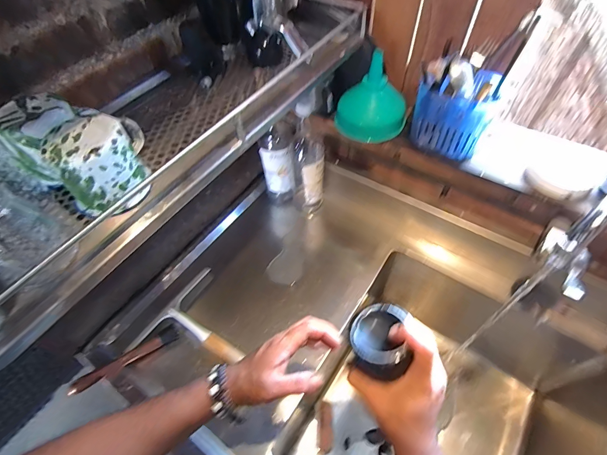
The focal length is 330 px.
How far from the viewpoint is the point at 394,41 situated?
0.645 meters

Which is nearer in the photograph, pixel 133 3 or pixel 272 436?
pixel 133 3

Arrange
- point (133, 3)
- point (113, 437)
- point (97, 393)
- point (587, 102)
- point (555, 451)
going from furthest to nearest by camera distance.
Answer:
1. point (587, 102)
2. point (555, 451)
3. point (97, 393)
4. point (133, 3)
5. point (113, 437)

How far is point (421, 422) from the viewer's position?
1.208 ft

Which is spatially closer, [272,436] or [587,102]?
[272,436]

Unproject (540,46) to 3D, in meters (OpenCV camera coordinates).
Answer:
(1.579, -1.209, 2.235)

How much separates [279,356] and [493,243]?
524mm

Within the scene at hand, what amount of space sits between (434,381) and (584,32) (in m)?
2.230

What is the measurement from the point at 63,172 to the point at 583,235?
531mm

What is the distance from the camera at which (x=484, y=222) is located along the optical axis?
69.4cm

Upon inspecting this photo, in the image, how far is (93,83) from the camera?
46.9 cm

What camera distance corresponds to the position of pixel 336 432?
32.02 inches

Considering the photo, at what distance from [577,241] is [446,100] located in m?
0.297

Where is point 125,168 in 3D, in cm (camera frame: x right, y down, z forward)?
(-18.9, -6.3, 34.9)

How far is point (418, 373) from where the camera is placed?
0.369 metres

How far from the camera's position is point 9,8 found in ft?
1.177

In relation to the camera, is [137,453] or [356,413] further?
[356,413]

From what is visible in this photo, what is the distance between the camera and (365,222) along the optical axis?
858 millimetres

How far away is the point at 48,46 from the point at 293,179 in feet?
1.731

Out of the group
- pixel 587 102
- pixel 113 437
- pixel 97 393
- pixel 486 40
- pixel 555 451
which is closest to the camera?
pixel 113 437

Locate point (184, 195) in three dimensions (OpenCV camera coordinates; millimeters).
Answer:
(-139, -38, 387)

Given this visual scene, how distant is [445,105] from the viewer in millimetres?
556

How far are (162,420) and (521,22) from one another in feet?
2.399
